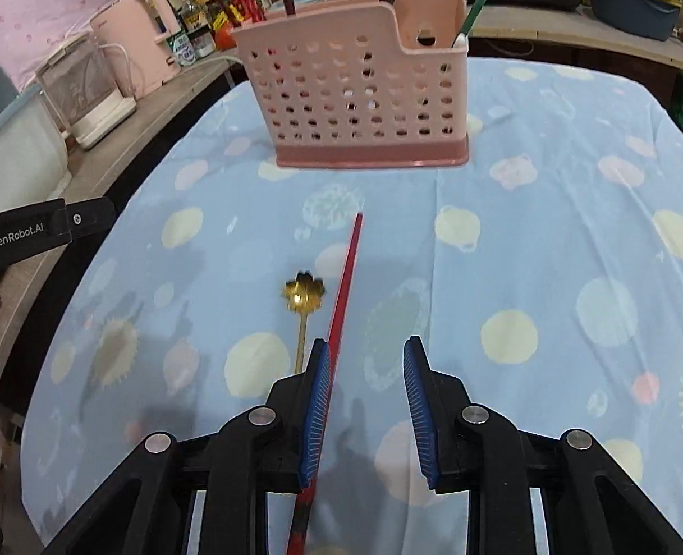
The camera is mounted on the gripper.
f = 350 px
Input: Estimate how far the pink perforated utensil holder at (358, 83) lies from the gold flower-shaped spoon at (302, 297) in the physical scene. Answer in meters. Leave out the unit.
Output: 0.165
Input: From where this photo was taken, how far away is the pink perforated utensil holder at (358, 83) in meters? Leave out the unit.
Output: 0.237
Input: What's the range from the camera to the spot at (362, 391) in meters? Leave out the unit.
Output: 0.189
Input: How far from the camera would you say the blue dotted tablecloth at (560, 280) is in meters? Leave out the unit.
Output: 0.191
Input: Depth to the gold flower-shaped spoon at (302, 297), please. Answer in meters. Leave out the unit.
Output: 0.227
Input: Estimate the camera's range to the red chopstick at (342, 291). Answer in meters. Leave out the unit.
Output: 0.230
